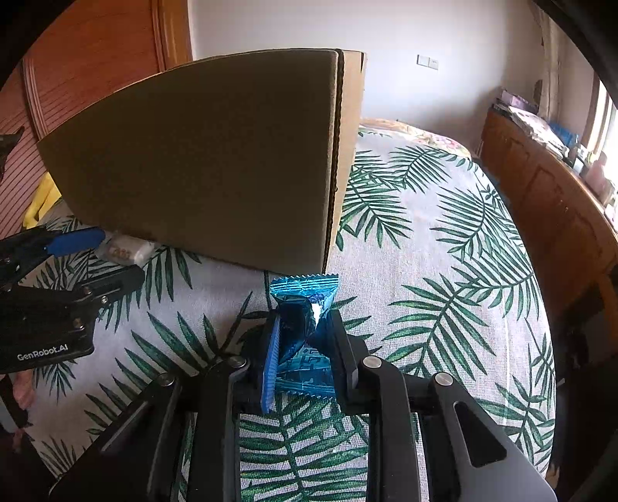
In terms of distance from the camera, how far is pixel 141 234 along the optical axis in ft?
0.54

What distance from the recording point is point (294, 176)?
0.296 ft

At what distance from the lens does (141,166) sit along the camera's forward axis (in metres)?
0.10

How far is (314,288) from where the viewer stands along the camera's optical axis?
0.11 m

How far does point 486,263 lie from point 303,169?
0.17m

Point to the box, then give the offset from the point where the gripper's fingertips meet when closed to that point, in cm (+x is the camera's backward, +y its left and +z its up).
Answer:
[201,162], offset (3.6, 4.6, 7.8)

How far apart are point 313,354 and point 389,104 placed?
6.736ft

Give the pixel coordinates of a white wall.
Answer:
[386, 30]

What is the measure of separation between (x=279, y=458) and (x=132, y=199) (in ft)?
0.58

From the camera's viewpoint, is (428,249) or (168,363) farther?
(428,249)

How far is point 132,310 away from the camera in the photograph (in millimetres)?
132

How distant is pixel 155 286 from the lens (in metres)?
0.14

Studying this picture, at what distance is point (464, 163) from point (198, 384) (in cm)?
36.0

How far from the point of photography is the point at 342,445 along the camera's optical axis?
8.6 cm

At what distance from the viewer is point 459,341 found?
117 millimetres

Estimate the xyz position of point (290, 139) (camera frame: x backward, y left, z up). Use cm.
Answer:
(-7.7, 0.4, 4.2)

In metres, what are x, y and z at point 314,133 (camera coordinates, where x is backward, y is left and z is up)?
(-0.074, -0.004, 0.042)

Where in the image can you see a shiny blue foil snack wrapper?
[304,309]

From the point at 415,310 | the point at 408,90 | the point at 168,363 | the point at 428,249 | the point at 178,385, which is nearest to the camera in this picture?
the point at 178,385

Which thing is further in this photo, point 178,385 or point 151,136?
point 151,136
